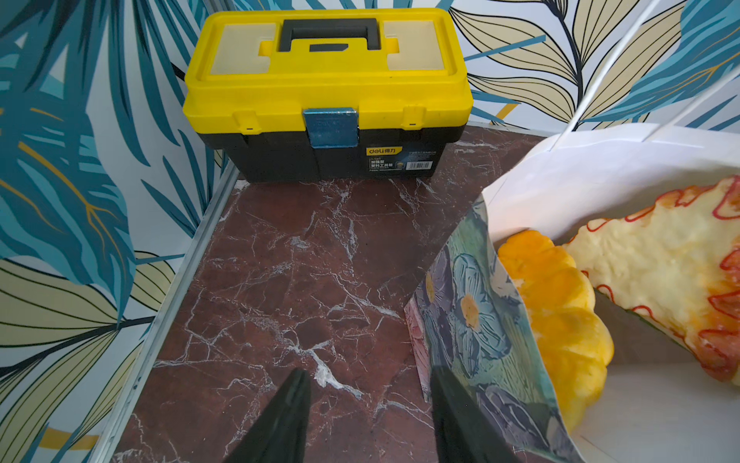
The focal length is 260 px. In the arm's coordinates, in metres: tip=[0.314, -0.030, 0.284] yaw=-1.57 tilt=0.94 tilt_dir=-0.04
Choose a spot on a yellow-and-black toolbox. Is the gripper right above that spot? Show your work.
Yellow-and-black toolbox: at (325, 93)
Spot straight below the gripper: (357, 372)
Error right in the image ≈ -0.047 m
Error up in the image ≈ 0.272 m
Image right, in the arm's axes = (cos(yaw), sin(yaw)) = (cos(-1.57), sin(-1.57)) = (0.001, -1.000)
Image up, in the arm's axes = (-sin(yaw), cos(yaw)) = (1.000, 0.001)
Move = error right × image right + error up × image up = -0.047 × (0.001, -1.000) + 0.272 × (1.000, 0.001) = (0.272, 0.047) m
Goal = tip + move = (0.314, -0.030) + (0.272, 0.047) = (0.586, 0.017) m
Distance to move = √(0.272² + 0.047²) = 0.276 m
Lined up (within 0.02 m)? 0.276 ≥ 0.02, so no
